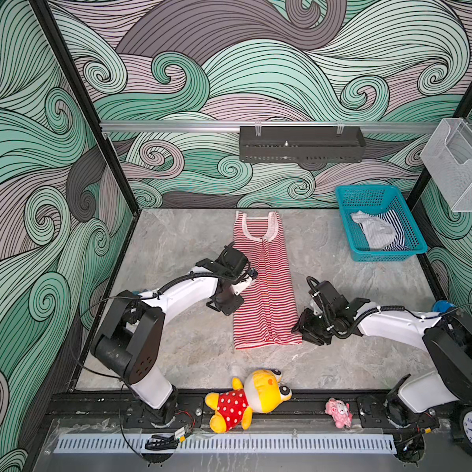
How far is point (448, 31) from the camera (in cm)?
76.8
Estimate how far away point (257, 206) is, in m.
1.265
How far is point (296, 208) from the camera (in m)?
1.254
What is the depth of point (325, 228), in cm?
117.5
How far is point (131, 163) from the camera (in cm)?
110.1
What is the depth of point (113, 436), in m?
0.718
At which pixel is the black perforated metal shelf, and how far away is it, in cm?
(340, 143), 97.0 cm
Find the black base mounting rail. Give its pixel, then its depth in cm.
(73, 413), 75.4 cm
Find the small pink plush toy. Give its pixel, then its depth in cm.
(341, 413), 71.7 cm
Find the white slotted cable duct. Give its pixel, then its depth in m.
(81, 443), 0.713 m
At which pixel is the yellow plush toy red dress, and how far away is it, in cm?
(262, 391), 71.7 cm
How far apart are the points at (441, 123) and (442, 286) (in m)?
0.569
